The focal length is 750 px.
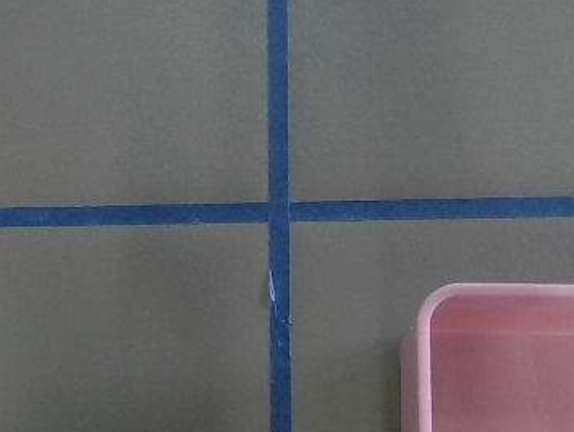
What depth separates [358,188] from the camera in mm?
372

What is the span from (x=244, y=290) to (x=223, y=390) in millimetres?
49

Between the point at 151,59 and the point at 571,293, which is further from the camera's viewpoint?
the point at 151,59

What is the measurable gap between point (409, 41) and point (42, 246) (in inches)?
8.27

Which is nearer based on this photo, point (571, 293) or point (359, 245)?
point (571, 293)

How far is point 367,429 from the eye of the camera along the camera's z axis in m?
0.349

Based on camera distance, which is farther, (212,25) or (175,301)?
(212,25)

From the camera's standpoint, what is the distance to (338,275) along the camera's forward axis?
1.192 ft

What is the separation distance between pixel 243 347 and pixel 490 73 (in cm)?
18.1

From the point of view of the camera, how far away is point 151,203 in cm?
37.0

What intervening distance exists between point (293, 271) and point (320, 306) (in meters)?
0.022

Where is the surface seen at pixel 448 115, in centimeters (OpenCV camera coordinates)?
(7.9, -4.9, 37.9)

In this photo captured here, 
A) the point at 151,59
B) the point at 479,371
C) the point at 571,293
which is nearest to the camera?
the point at 571,293

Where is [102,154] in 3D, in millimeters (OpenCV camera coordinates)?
(-93, -31, 375)

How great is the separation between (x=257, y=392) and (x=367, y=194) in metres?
0.110

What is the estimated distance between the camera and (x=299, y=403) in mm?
351

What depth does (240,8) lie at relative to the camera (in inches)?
15.34

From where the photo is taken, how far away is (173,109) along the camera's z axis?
0.380 meters

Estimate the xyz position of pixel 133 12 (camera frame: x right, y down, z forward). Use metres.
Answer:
(-0.079, -0.105, 0.389)

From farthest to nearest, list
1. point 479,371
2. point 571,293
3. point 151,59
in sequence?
point 151,59, point 479,371, point 571,293

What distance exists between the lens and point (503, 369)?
1.155 feet

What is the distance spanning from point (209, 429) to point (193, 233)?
0.313 ft

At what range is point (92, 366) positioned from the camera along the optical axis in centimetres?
35.4
